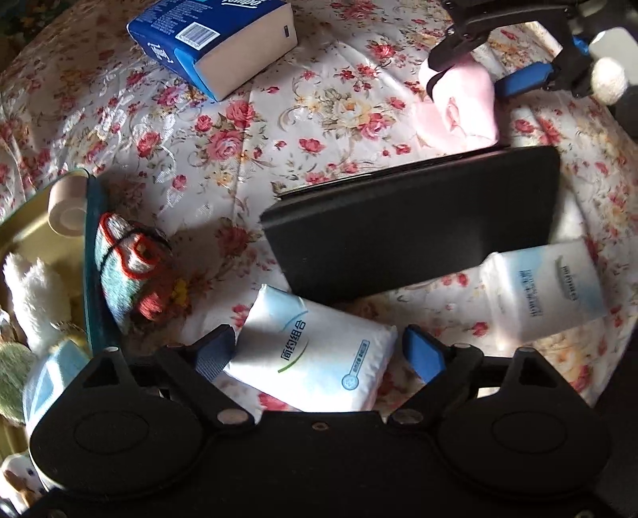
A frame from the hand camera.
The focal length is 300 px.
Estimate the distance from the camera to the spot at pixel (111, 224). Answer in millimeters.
approximately 141 millimeters
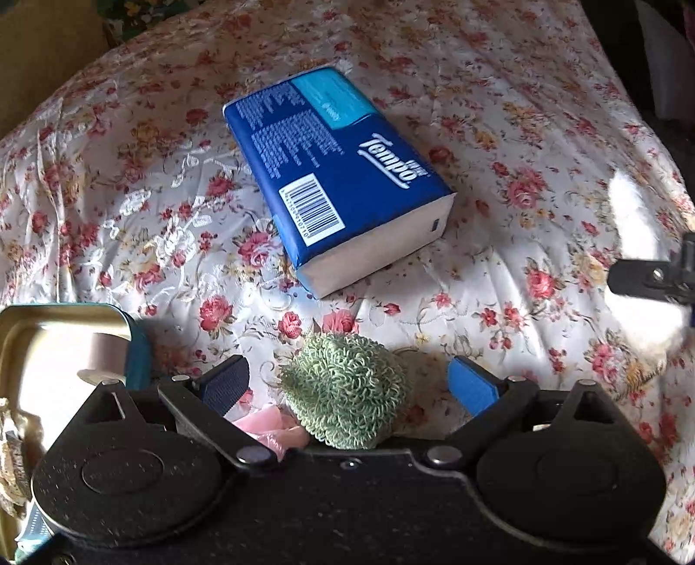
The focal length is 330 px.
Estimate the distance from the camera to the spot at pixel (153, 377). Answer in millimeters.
approximately 183 millimeters
